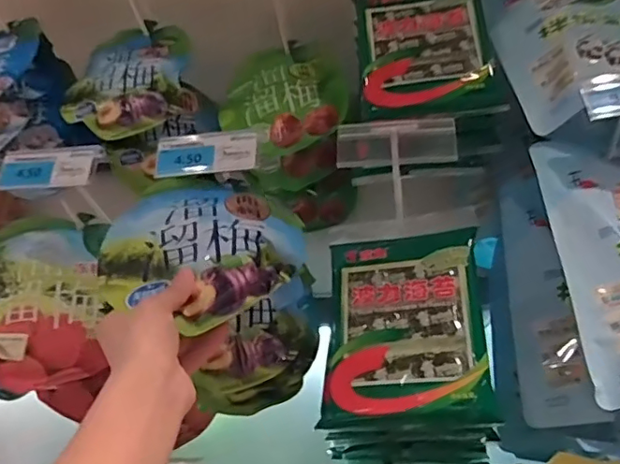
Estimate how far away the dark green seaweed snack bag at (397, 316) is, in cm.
49.8
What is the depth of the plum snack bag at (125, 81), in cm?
69.9
